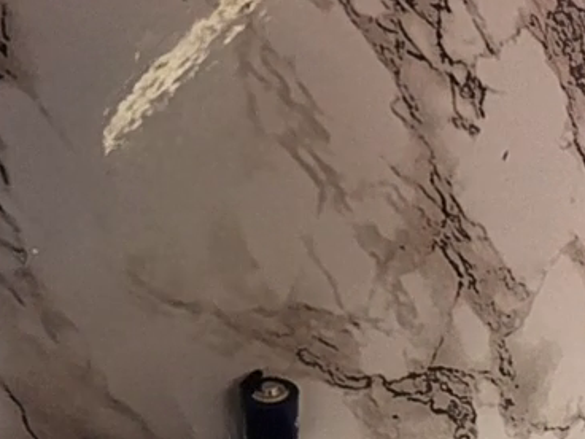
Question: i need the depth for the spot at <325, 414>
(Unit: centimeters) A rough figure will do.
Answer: Roughly 11 centimeters.

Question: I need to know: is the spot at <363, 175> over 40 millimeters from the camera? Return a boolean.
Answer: True

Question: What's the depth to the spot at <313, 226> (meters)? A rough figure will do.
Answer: Roughly 0.09 meters.

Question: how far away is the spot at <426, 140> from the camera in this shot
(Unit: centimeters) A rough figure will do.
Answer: Roughly 10 centimeters.

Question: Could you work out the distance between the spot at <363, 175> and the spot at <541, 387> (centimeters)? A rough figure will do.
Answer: Roughly 9 centimeters.

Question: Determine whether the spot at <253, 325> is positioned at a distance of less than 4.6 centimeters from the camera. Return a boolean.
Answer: False

